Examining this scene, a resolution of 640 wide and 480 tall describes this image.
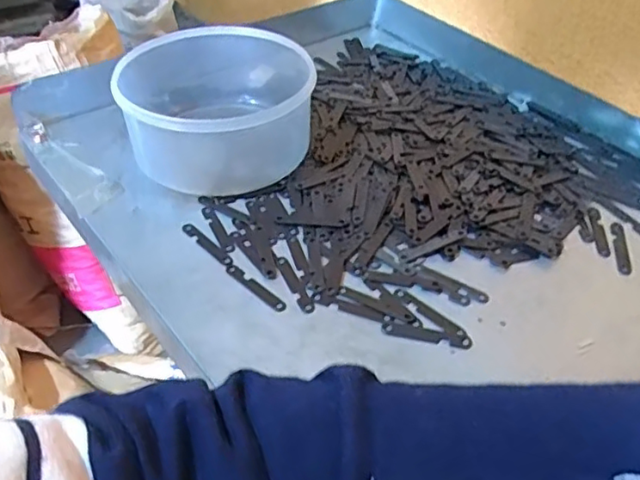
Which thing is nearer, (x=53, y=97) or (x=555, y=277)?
(x=555, y=277)

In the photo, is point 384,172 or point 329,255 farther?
point 384,172

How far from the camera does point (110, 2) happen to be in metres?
2.221

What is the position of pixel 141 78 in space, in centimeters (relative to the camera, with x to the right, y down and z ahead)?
(-15.0, -13.6, 51.8)

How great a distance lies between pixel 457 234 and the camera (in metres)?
0.421

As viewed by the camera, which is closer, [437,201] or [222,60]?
[437,201]

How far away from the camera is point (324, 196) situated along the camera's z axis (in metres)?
0.455

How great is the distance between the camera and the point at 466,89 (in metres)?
0.581

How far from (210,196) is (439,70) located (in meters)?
0.288

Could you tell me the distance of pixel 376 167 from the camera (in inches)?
18.99

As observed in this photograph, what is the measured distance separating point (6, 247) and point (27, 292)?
11.8 centimetres

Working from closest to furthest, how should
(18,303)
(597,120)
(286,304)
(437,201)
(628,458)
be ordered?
(628,458) < (286,304) < (437,201) < (597,120) < (18,303)

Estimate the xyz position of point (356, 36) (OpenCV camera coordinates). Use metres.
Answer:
(0.040, -0.222, 0.671)

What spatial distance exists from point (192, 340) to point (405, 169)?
0.218 metres

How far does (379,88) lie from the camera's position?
1.891ft

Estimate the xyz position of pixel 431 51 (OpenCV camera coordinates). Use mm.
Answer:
(115, -194, 634)

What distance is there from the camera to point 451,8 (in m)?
1.455

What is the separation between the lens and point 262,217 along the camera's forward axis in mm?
443

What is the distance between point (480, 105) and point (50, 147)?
375 millimetres

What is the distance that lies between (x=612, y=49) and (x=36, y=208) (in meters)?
1.219

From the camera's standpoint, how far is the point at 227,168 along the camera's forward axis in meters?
0.465

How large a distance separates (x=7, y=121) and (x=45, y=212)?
0.646 ft

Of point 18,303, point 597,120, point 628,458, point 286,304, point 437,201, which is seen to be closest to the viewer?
point 628,458
